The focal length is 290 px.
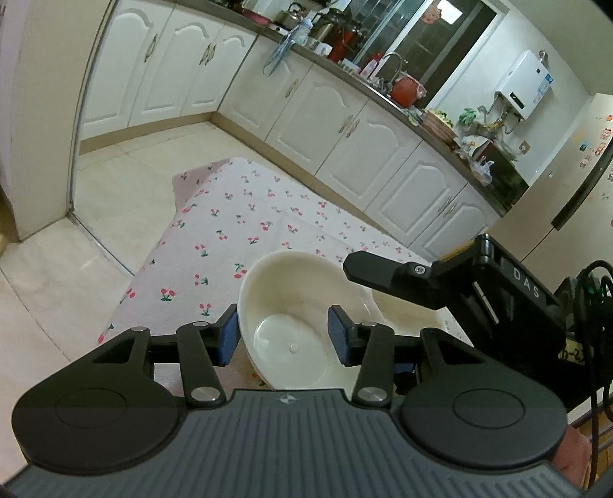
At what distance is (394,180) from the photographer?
5.115ft

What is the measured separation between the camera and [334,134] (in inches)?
62.58

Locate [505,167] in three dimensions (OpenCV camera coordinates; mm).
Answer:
(1325, -511, 1401)

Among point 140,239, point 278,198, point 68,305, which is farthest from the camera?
point 140,239

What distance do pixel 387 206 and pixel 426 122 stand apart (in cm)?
56.0

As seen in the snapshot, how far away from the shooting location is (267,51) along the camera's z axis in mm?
1420

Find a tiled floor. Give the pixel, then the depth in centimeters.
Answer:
(115,215), 77.3 centimeters

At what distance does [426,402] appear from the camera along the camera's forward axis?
0.175ft

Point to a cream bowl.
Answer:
(295, 318)

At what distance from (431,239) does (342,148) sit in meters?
0.77

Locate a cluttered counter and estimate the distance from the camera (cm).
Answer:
(441, 123), 133.1 cm

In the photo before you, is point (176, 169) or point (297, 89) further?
point (297, 89)

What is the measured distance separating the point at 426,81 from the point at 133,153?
1.92 meters

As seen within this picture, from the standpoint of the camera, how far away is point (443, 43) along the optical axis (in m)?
1.49

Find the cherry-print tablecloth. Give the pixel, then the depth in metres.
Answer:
[230, 222], 0.244 metres

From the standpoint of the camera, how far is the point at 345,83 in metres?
1.44

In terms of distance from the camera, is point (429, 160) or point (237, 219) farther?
point (429, 160)

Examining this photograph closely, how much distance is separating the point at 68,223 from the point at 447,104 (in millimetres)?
2181

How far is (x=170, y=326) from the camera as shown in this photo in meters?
0.15

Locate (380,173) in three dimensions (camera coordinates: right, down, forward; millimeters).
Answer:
(492, -436, 1575)

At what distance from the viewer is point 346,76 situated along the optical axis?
55.29 inches
